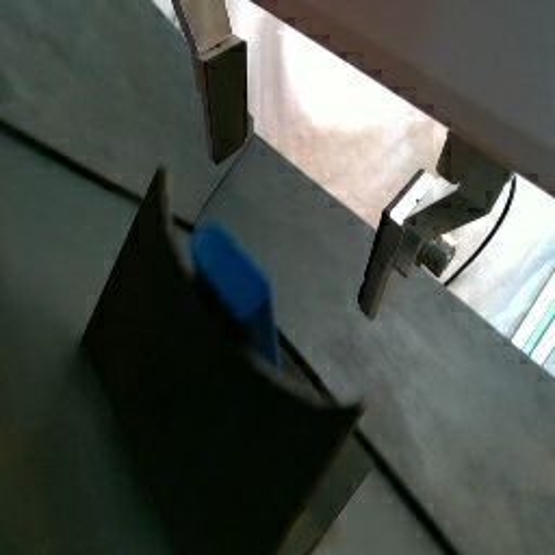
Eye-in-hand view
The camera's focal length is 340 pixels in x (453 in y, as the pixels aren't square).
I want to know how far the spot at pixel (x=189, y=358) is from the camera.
Approximately 13 centimeters.

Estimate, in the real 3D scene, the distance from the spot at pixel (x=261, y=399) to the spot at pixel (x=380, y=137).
54 centimeters or so.

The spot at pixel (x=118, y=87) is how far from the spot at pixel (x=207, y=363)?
34 centimeters or so.

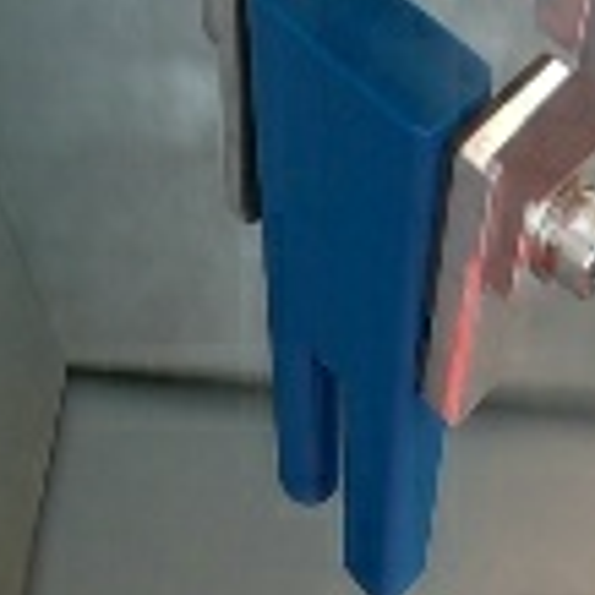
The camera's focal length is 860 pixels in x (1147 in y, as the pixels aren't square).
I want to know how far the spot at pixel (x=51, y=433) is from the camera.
Approximately 40 centimeters.

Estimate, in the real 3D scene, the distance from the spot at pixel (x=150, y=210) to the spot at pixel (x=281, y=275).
30 centimeters or so.

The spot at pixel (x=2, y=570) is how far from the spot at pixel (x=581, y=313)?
30 centimeters or so.

